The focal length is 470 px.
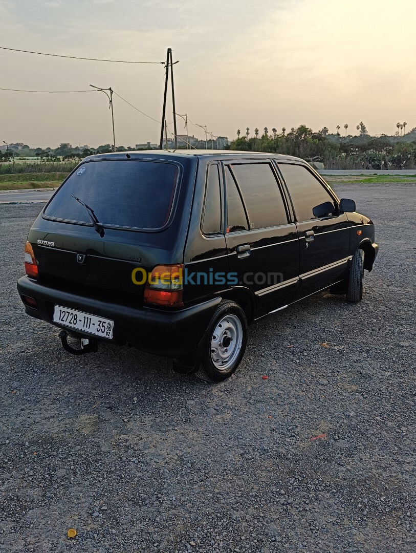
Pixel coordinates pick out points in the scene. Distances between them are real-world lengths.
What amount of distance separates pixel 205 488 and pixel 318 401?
1.26 metres

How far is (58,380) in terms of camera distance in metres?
3.70

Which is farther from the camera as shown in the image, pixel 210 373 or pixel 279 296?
pixel 279 296

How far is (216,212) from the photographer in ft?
11.4

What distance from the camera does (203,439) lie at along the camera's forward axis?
295 cm

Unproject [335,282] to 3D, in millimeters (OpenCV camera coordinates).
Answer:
(1479, 68, 5410)

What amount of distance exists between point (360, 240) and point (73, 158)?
196 ft

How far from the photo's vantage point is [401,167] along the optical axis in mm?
39812

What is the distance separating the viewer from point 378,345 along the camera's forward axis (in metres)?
4.41

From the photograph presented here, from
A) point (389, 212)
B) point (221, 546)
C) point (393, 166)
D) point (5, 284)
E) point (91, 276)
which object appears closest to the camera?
point (221, 546)

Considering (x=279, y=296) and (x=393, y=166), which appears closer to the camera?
(x=279, y=296)

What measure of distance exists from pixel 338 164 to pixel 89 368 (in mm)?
41726

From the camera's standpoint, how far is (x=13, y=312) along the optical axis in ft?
17.5

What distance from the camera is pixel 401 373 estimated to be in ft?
12.6

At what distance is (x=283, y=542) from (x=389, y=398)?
5.50 ft

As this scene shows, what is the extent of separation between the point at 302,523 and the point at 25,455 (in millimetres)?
1623

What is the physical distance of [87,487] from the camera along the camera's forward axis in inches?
98.7

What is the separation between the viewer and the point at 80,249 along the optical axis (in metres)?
3.47

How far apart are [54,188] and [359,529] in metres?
29.3

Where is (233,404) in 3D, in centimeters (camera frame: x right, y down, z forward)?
(18, 92, 337)

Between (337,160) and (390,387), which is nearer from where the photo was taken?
(390,387)

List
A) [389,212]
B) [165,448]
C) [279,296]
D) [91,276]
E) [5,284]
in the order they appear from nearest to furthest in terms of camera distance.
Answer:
1. [165,448]
2. [91,276]
3. [279,296]
4. [5,284]
5. [389,212]

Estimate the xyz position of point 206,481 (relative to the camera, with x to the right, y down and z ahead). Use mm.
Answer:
(-6, 1116, 2549)
